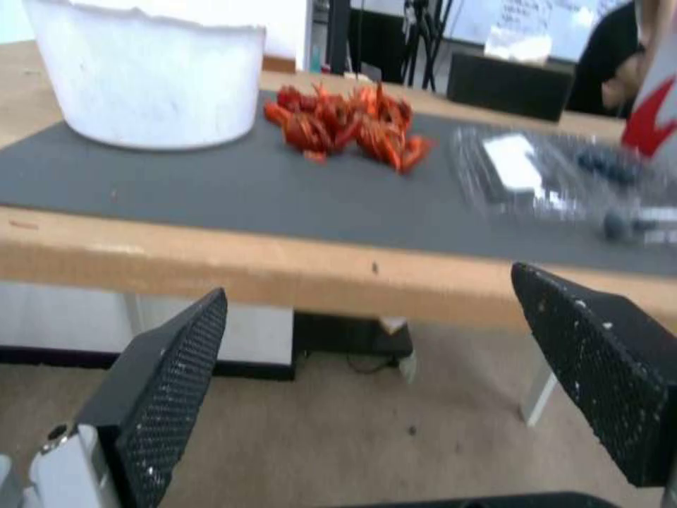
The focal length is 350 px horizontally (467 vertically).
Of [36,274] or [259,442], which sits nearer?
[36,274]

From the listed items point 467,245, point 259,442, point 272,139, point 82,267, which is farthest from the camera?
point 259,442

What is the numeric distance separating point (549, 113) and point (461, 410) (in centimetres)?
75.3

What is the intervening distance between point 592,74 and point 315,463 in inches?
71.22

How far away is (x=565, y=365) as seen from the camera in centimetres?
9.2

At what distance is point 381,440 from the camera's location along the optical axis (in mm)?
1028

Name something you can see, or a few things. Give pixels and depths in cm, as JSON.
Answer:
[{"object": "takeout container", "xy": [162, 85], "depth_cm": 28.0}]

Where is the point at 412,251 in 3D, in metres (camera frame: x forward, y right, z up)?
(0.242, 0.054, 0.006)

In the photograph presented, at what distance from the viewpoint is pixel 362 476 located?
3.091 feet

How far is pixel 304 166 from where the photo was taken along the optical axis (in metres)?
0.329

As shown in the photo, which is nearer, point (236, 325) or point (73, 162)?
point (73, 162)

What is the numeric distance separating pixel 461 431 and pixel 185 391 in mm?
1156

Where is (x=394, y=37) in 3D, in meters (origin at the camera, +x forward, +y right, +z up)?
(2.377, 0.408, 1.187)

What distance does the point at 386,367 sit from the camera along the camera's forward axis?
1.227 m

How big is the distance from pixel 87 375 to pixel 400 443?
3.249 ft

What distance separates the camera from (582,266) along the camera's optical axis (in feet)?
0.849

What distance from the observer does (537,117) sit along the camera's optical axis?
711 mm

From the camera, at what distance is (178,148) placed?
0.312 metres
